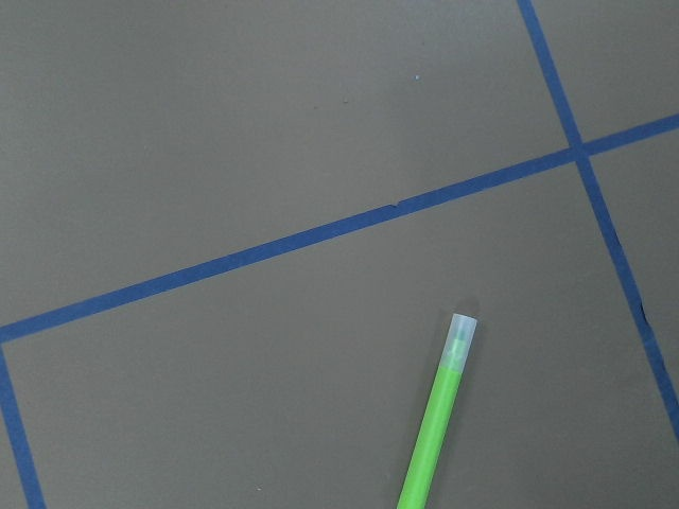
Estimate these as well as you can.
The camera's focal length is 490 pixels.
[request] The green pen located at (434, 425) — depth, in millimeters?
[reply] Around 300 mm
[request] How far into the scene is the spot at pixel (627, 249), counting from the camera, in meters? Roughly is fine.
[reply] Around 0.33 m
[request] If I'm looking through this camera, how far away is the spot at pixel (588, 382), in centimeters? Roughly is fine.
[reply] Around 32 cm
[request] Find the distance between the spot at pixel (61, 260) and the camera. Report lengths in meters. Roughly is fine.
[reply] Around 0.31 m
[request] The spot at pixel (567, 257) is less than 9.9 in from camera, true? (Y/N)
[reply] N
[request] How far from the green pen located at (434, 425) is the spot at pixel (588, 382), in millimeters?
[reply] Around 108 mm
